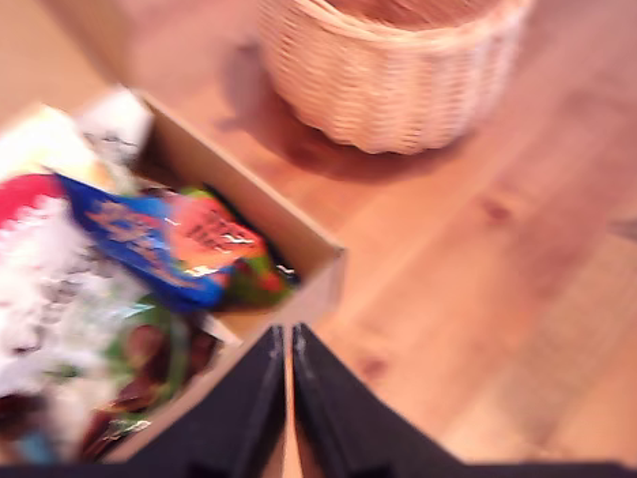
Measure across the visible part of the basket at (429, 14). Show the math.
True size ≈ 19.1 cm
Opposite edges: (259, 14), (526, 14)
Size in pixels = 526 - 259 = 267 px
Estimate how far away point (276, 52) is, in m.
0.481
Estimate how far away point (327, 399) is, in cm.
9.6
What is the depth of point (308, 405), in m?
0.101
